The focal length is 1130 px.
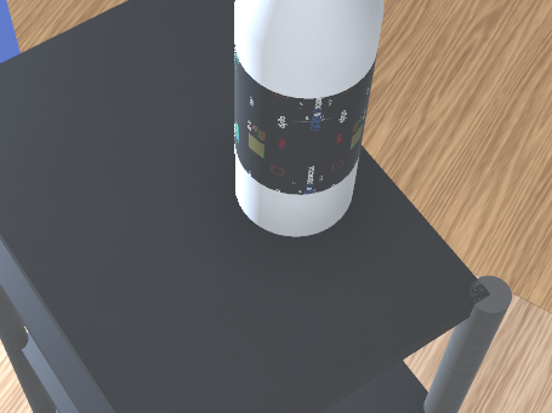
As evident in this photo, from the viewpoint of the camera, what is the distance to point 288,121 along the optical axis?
0.476m

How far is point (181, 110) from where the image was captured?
0.597 m

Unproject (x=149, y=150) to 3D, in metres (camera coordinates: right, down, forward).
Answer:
(-0.065, -0.029, 0.583)

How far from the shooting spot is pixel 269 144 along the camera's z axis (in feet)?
1.626

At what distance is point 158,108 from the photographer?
1.959ft

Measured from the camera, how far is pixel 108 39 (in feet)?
2.034

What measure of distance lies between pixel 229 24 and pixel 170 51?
0.037 metres

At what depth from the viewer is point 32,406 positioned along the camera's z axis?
0.956 meters

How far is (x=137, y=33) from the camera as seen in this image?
0.623 meters

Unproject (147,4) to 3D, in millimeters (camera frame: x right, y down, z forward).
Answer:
(-72, -114, 634)

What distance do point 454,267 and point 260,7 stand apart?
0.603ft

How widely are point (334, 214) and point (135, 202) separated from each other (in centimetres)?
10.0

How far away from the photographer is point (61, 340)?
692 millimetres

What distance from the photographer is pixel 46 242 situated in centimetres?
55.3

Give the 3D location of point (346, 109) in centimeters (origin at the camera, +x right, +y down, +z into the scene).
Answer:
(3.0, -4.1, 47.7)
